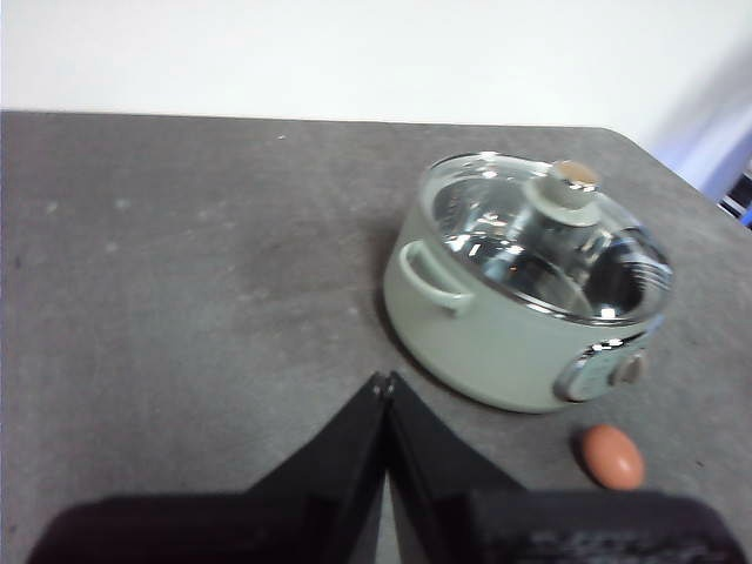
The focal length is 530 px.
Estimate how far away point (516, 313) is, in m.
0.395
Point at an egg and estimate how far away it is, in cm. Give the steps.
Location: (612, 457)
Edge pixels: (590, 473), (633, 444)
Size in the image = sqrt((633 - 590)^2 + (473 - 444)^2) = 52 px
Real size ≈ 4.4 cm
Depth = focal length * real size / size in the image = 530 * 4.4 / 52 = 44.8 cm
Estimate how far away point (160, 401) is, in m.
0.410
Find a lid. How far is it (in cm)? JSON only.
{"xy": [515, 240], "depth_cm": 56.6}
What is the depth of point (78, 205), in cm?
54.9
